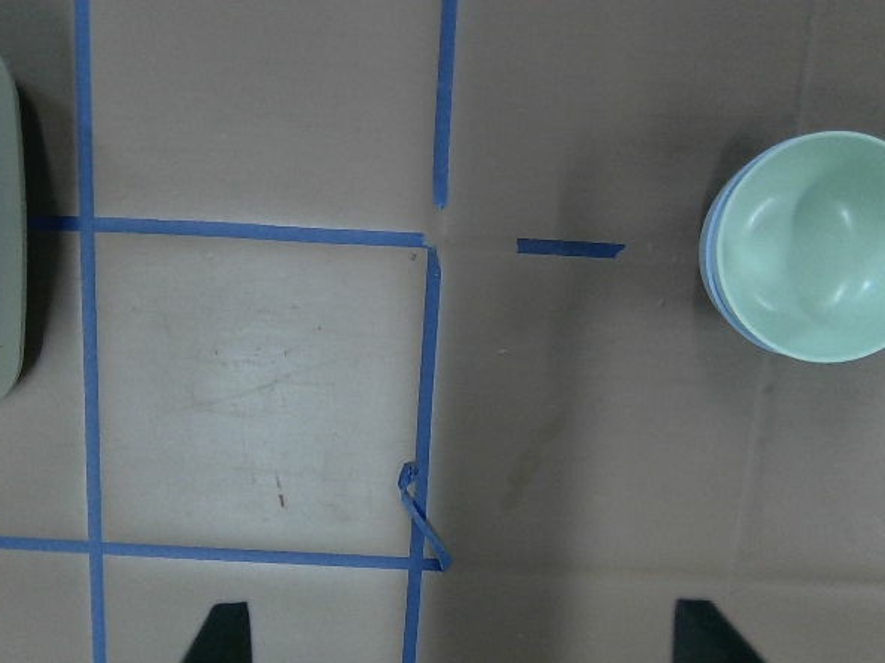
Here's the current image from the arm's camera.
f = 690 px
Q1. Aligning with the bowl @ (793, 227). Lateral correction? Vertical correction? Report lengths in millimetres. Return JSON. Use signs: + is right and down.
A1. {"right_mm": 242, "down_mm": -114}

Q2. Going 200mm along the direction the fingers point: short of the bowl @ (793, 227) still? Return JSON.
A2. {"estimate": true}

